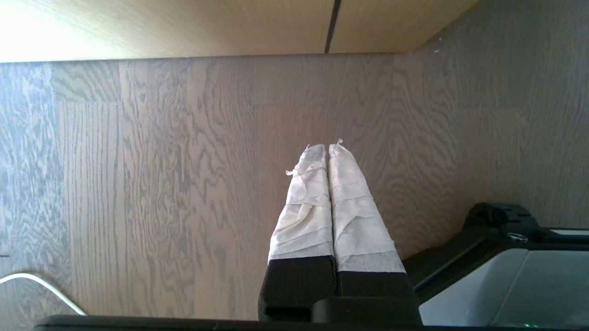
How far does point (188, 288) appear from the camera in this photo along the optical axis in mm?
660

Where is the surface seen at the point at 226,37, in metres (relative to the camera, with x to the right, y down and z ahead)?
(-0.102, -0.200, 0.450)

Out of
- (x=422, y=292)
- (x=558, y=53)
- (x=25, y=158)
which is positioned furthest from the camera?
(x=25, y=158)

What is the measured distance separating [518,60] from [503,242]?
402 millimetres

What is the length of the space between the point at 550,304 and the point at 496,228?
10.3cm

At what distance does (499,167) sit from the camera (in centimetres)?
59.1

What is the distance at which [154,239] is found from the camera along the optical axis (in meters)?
0.642

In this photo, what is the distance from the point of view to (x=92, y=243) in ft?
2.147

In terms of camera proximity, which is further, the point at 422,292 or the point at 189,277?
the point at 189,277

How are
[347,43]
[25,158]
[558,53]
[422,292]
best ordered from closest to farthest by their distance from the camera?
[422,292] → [347,43] → [558,53] → [25,158]

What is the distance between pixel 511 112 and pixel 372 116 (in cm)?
26.9

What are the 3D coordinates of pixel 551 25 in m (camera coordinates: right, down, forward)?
(0.479, -0.271, 0.553)

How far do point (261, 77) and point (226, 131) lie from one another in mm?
126

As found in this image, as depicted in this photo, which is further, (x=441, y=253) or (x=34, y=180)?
(x=34, y=180)

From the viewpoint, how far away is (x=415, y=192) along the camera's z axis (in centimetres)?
60.5

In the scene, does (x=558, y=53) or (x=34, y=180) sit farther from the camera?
(x=34, y=180)

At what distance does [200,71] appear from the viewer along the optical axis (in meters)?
0.584

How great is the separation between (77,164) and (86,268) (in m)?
0.236

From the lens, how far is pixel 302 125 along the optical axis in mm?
594

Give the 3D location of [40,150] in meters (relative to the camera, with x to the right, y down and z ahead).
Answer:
(-0.532, -0.043, 0.623)

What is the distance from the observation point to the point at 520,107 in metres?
0.574

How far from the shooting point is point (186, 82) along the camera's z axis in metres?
0.588

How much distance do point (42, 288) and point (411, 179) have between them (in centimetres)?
85.4
